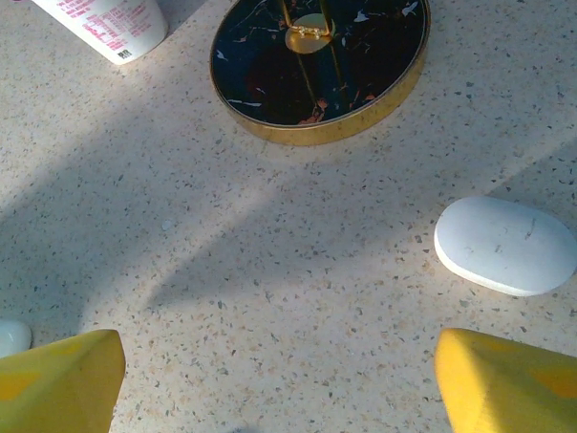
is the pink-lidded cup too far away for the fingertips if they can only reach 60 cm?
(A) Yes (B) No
B
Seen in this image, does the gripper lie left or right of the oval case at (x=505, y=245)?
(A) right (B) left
B
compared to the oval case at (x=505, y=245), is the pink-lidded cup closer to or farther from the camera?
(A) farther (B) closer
A
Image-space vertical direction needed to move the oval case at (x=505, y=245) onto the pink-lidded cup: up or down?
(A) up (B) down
A
